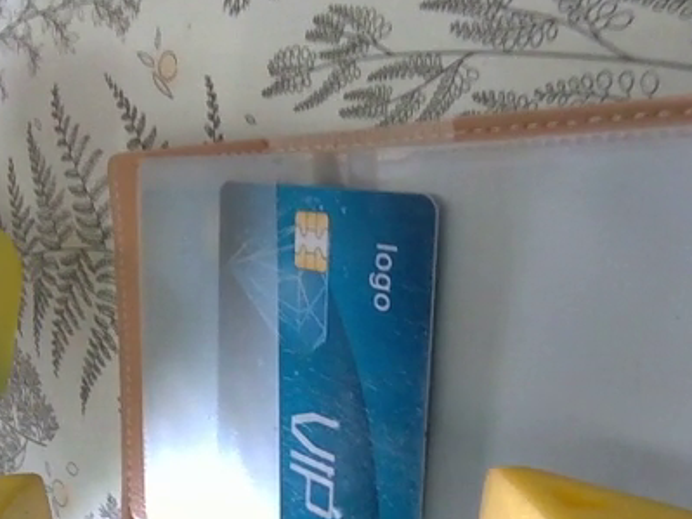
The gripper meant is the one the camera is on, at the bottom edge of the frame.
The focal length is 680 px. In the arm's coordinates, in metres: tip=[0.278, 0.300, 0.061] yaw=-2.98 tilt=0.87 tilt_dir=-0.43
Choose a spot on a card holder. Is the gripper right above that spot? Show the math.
Card holder: at (621, 268)
Going straight down, the gripper lands at: (407, 446)
Offset right in the picture ≈ 0.033 m
Offset up in the picture ≈ 0.031 m
Picture right, in the arm's axes = (cos(yaw), sin(yaw)) = (cos(-2.98), sin(-2.98)) = (-0.987, -0.161)
Picture up, in the arm's axes = (-sin(yaw), cos(yaw)) = (0.161, -0.987)
Move = offset right * picture right + offset up * picture up = 0.033 * (-0.987, -0.161) + 0.031 * (0.161, -0.987) = (-0.028, -0.036) m
Goal = tip + move = (0.278, 0.300) + (-0.028, -0.036) = (0.250, 0.264) m
Distance to move = sqrt((-0.028)^2 + (-0.036)^2) = 0.046 m
Lined up (within 0.02 m)? 0.046 >= 0.02, so no
